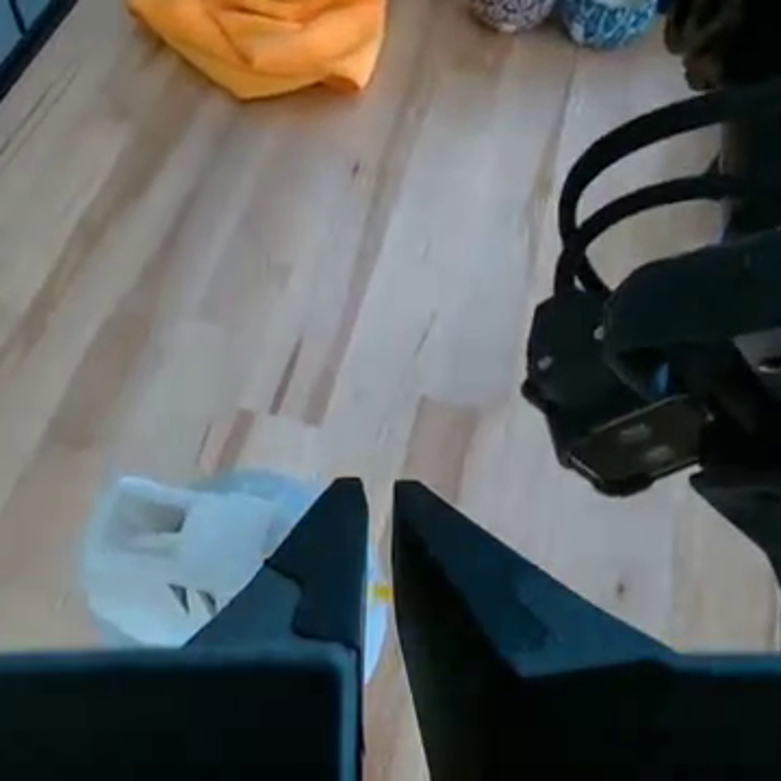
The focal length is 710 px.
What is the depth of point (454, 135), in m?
0.46
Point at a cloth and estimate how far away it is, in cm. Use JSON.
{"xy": [270, 46], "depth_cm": 46.3}
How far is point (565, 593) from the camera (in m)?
0.07
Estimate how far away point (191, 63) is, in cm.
48.5
